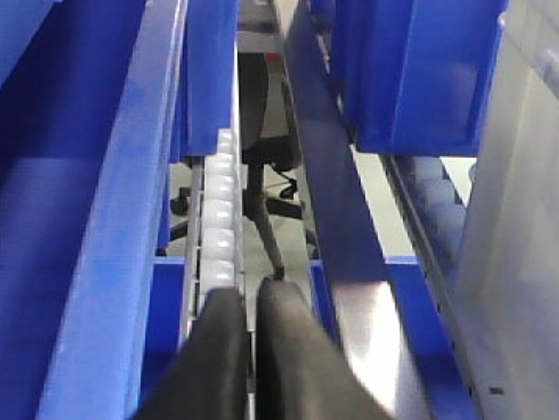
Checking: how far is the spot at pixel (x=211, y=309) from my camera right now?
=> ~108 mm
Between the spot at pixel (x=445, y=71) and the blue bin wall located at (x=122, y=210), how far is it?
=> ~409 mm
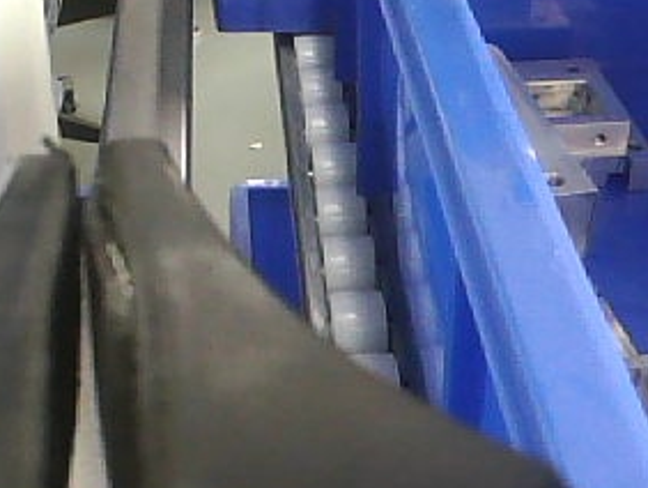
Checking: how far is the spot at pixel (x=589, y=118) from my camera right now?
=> ~479 mm
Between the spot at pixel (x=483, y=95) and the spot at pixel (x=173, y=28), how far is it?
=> ~351 mm
